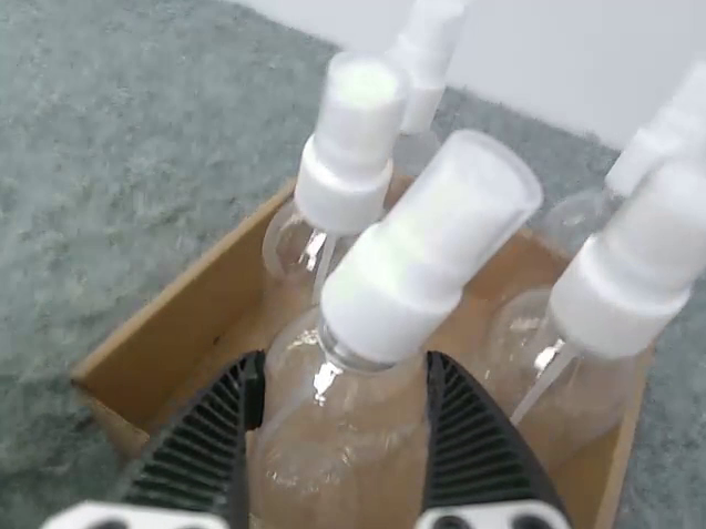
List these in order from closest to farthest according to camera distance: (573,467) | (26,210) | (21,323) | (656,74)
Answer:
(573,467) → (21,323) → (26,210) → (656,74)

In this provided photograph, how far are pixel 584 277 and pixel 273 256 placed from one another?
0.289 feet

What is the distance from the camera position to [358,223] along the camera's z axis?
0.440 feet

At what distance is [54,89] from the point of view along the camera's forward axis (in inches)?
13.53

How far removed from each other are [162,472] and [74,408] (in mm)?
146

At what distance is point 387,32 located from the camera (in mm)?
429

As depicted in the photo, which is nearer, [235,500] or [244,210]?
[235,500]

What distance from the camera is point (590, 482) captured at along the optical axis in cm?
16.6

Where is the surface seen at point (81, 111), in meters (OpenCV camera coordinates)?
(-0.177, -0.100, 0.332)

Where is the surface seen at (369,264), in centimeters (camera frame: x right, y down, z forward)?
(0.3, 0.0, 9.4)

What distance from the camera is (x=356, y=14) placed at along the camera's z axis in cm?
43.0

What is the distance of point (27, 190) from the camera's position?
27.9 centimetres

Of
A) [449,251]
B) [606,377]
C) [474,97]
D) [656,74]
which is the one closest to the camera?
[449,251]

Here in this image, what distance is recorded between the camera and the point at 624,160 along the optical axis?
0.157 m

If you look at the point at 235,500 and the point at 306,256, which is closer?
the point at 235,500

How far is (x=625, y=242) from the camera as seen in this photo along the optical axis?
0.107 metres

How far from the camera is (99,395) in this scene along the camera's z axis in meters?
0.167

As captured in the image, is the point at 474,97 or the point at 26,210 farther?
the point at 474,97

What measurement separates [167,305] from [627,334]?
0.145 m

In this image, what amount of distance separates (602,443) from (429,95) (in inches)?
5.28

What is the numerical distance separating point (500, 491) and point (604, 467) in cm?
10.2

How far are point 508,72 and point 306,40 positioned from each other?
17.7cm

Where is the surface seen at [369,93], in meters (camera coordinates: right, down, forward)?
(0.004, -0.037, 0.108)
